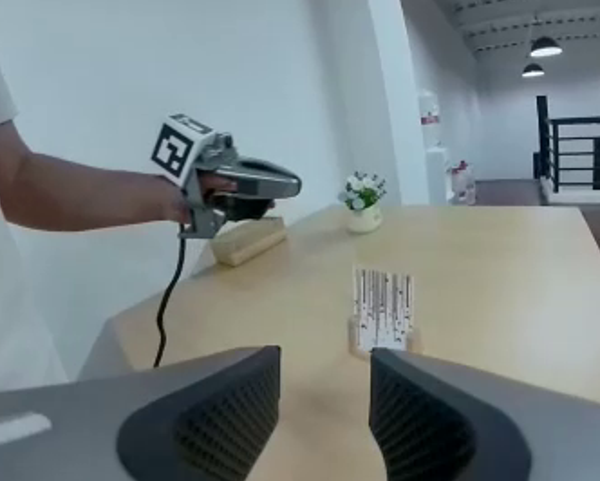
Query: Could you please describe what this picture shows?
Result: The picture shows a light wooden table viewed from between two dark gripper fingers, with a patterned white card in a holder, a small potted plant and a beige object on it, while a person's arm on the left holds a device bearing a black-and-white square marker.
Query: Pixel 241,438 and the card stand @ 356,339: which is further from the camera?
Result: the card stand @ 356,339
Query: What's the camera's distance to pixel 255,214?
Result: 39.6 cm
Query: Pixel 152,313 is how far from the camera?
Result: 62.5 cm
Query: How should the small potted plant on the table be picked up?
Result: It should be grasped gently by its pot and kept upright, without squeezing the flowers or leaves.
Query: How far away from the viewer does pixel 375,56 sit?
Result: 111.9 cm
